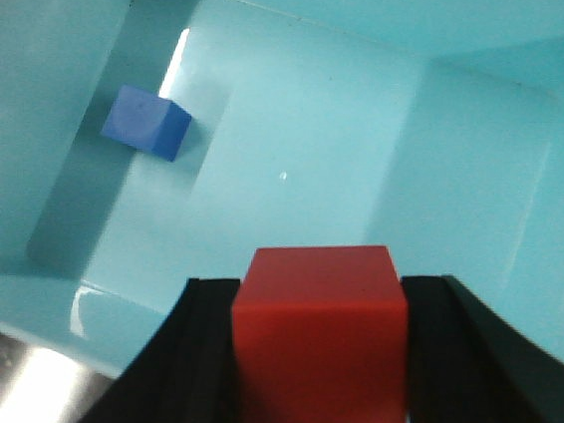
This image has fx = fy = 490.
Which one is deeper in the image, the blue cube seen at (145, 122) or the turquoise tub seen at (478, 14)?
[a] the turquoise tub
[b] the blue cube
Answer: [b] the blue cube
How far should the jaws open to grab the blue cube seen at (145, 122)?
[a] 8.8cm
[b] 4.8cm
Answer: [b] 4.8cm
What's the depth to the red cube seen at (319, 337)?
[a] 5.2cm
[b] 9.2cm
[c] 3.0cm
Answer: [b] 9.2cm
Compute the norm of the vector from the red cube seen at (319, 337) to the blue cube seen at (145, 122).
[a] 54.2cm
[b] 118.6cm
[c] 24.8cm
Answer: [c] 24.8cm
